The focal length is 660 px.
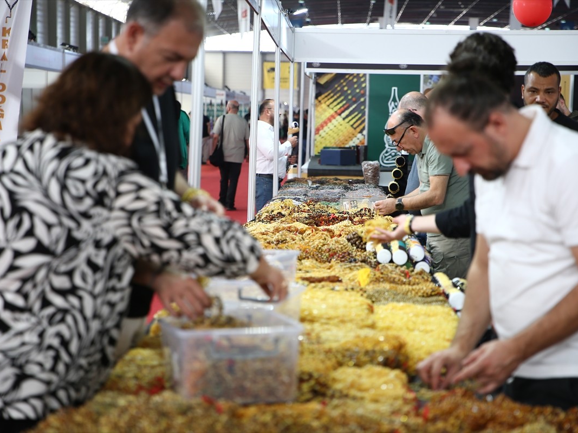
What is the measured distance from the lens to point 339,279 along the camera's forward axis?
2.64 m

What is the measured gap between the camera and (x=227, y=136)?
9.56 metres

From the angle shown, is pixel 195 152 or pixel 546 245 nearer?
pixel 546 245

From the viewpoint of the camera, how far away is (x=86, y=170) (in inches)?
48.2

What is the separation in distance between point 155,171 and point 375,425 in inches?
29.9

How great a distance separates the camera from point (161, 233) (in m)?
1.27

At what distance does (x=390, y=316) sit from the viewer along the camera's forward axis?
212 cm

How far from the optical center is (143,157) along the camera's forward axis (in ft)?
5.00

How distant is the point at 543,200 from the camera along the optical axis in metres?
1.42

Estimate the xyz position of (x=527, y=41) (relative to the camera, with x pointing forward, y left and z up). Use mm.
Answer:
(7579, -2758, 2017)

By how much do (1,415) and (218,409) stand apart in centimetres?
41

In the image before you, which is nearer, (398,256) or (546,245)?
(546,245)

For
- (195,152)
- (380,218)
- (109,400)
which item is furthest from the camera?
(380,218)

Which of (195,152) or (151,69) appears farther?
(195,152)

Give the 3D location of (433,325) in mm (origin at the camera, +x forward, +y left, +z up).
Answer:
(2020, -442, -333)

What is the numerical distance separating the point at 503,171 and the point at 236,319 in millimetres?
677

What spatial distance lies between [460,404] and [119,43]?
1164 millimetres

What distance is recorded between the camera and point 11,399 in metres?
1.27

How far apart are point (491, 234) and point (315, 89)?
929cm

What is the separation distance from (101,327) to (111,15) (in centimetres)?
2111

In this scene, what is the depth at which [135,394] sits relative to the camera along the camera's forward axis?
146cm

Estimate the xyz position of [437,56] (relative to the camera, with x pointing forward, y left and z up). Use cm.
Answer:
(756, -171, 184)

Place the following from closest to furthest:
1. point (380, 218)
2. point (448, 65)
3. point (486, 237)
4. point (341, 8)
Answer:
point (486, 237) → point (448, 65) → point (380, 218) → point (341, 8)
